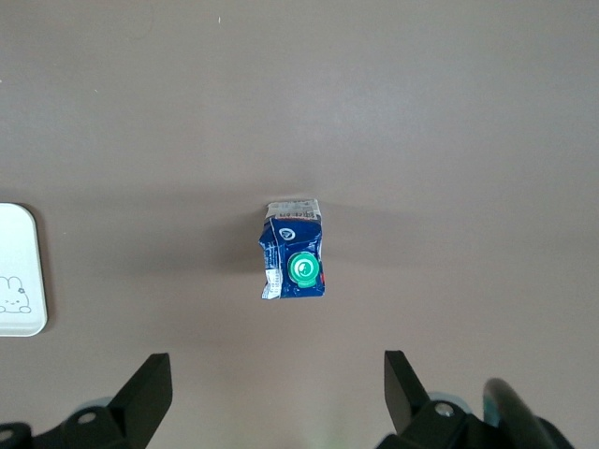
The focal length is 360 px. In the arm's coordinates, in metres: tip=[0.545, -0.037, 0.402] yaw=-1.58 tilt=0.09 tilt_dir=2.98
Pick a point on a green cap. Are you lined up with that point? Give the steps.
Green cap: at (304, 268)
Going straight down, the gripper lands at: (291, 243)
Gap right in the picture ≈ 0.013 m
Gap up in the picture ≈ -0.025 m
Picture right, in the arm's axes = (cos(yaw), sin(yaw)) = (cos(-1.58), sin(-1.58)) = (-0.009, -1.000)
Picture up, in the arm's axes = (-sin(yaw), cos(yaw)) = (1.000, -0.009)
Move = gap right × picture right + gap up × picture up = 0.013 × (-0.009, -1.000) + (-0.025) × (1.000, -0.009) = (-0.025, -0.013) m
Target = tip + move = (0.545, -0.037) + (-0.025, -0.013) = (0.520, -0.050) m
Length of the move = √((-0.025)² + (-0.013)²) = 0.028 m
Lined up (within 0.02 m)? 0.028 ≥ 0.02, so no
